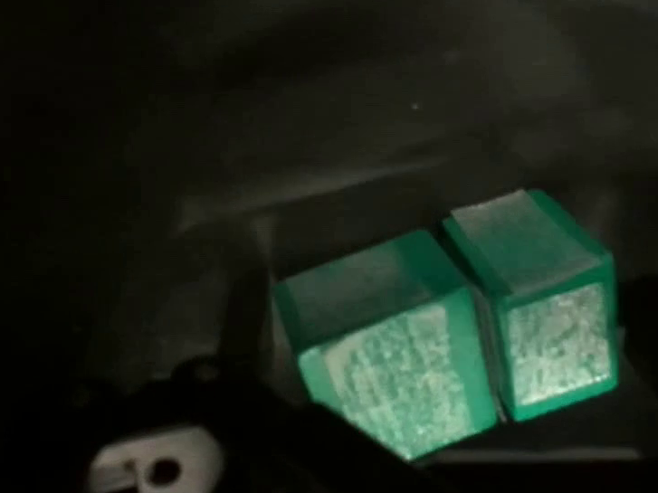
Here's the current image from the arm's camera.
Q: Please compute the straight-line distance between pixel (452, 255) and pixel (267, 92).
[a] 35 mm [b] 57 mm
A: [b] 57 mm
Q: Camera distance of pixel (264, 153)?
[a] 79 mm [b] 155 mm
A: [b] 155 mm
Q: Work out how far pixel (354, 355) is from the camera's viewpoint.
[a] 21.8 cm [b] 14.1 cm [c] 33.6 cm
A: [b] 14.1 cm
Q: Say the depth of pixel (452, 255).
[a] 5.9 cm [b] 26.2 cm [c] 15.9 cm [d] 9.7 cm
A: [c] 15.9 cm
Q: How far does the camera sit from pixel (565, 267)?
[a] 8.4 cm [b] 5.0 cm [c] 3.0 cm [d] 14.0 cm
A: [d] 14.0 cm
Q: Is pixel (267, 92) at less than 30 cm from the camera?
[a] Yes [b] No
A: [a] Yes
